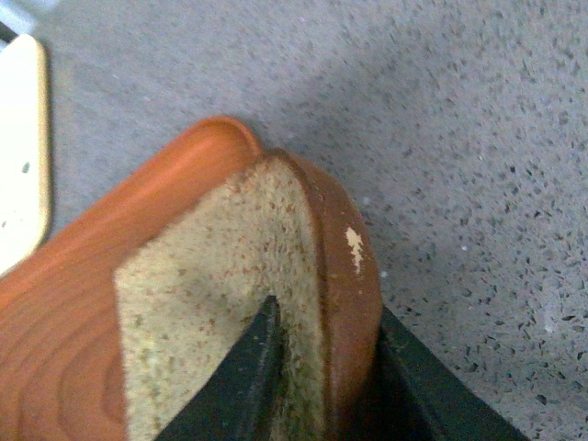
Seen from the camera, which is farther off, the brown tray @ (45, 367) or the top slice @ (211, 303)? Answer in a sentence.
In terms of distance to the camera, between the brown tray @ (45, 367) and the top slice @ (211, 303) the larger belongs to the brown tray.
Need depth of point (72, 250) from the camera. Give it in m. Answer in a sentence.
Point (72, 250) lies at roughly 0.240 m from the camera.
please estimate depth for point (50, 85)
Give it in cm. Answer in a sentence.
From the viewpoint of this photo, point (50, 85) is 31.9 cm away.
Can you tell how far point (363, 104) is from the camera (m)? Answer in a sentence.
Looking through the camera, point (363, 104) is about 0.159 m away.
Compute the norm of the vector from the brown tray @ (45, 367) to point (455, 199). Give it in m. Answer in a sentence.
The real-world distance between the brown tray @ (45, 367) and point (455, 199) is approximately 0.257 m.
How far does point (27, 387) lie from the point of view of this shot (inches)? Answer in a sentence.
In this image, the depth of point (27, 387) is roughly 9.3 in.
